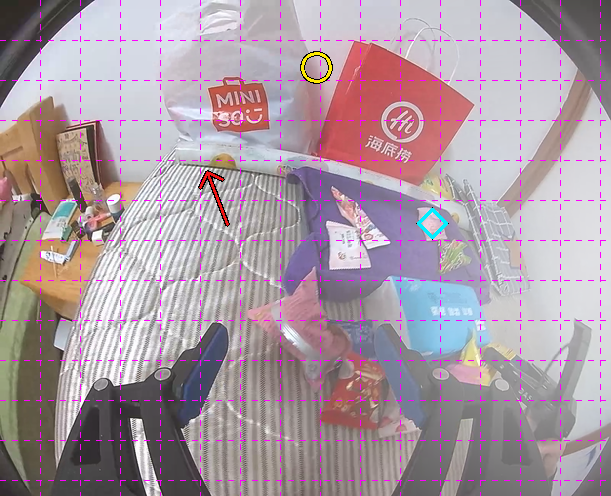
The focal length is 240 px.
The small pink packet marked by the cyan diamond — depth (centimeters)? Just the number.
39.1

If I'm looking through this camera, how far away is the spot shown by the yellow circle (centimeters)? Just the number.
33.8

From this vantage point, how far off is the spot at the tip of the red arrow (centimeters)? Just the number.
33.7

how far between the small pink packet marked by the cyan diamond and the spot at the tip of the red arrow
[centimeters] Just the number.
40.8

